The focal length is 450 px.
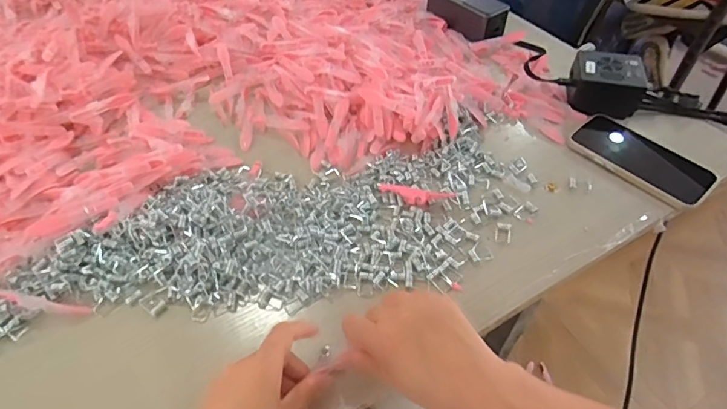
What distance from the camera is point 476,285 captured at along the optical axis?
0.414 m

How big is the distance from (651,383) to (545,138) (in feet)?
2.870

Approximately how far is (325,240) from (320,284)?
48 mm

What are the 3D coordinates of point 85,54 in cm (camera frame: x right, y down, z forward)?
(-36.1, -19.4, 58.8)

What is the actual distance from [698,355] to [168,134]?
1.280 m

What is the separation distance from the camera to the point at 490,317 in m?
0.401

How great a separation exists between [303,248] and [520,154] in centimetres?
27.1

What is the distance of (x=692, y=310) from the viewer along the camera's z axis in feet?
3.793

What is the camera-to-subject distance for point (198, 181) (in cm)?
48.9

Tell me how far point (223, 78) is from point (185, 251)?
0.970 ft

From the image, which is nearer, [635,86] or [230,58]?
[635,86]

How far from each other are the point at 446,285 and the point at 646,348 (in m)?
0.986

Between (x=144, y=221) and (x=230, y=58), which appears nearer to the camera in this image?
(x=144, y=221)

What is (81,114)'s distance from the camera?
1.706 feet

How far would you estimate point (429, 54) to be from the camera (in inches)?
24.37

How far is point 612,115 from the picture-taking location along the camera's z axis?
54.2 cm

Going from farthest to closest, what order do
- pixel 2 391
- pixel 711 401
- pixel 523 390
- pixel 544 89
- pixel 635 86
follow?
pixel 711 401
pixel 544 89
pixel 635 86
pixel 2 391
pixel 523 390

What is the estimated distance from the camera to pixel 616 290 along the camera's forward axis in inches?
46.58

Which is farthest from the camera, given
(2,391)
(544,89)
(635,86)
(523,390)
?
(544,89)

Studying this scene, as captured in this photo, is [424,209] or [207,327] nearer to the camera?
[207,327]

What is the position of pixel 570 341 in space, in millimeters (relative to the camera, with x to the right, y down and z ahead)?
(525, 347, 1146)

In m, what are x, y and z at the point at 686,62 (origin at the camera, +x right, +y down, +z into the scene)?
(0.953, -0.420, 1.334)

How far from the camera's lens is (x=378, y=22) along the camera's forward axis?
667mm
